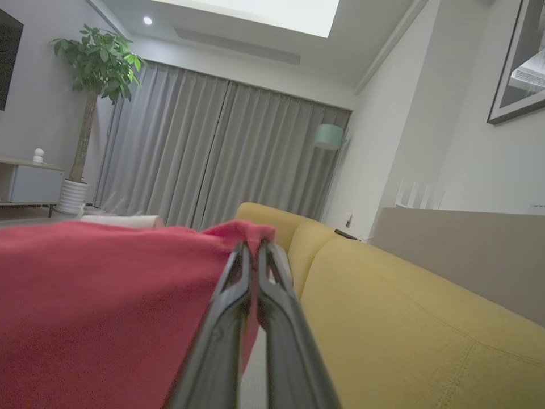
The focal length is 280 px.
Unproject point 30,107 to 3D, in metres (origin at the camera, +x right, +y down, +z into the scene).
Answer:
(-2.154, -0.877, 2.350)

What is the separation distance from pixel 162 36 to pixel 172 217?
223.2 cm

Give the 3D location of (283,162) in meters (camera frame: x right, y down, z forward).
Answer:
(0.126, -0.523, 3.561)

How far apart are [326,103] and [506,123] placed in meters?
2.453

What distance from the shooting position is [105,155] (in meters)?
3.574

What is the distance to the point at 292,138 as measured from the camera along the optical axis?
3.565 meters

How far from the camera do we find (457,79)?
1636mm

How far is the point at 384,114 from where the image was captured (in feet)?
6.941

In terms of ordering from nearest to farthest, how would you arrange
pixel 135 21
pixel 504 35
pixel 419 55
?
1. pixel 504 35
2. pixel 419 55
3. pixel 135 21

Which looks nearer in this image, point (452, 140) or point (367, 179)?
point (452, 140)

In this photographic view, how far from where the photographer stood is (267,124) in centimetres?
356.8

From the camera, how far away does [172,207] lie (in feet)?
11.680

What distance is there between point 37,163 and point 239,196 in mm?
2080

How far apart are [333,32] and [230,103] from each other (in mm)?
1421

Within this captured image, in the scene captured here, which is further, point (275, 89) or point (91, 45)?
point (275, 89)

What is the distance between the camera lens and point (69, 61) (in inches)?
103.43

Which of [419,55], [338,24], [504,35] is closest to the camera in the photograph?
[504,35]

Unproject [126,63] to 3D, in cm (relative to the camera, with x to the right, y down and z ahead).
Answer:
(-154.2, -148.5, 292.9)

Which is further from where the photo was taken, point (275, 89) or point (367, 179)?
point (275, 89)

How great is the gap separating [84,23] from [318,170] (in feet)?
9.641

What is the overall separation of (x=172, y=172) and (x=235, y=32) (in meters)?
1.747

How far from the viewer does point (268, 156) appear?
140.24 inches

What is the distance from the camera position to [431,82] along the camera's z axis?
64.51 inches
